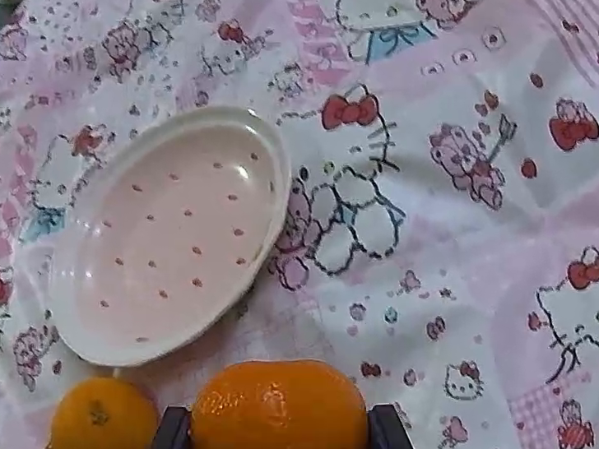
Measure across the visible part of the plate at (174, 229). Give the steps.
Actual span: about 19.6 cm
Opposite edges: (64, 340), (276, 129)
Span in the image = sqrt((276 - 64)^2 + (340 - 129)^2) = 299 px
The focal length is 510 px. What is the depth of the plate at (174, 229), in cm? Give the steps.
Distance = focal length * actual span / span in the image = 510 * 19.6 / 299 = 33.4 cm
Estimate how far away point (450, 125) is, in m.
0.257
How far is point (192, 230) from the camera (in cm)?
34.3
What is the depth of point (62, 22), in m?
0.577
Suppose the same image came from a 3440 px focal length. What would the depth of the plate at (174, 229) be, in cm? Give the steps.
Distance = focal length * actual span / span in the image = 3440 * 19.6 / 299 = 225.5 cm
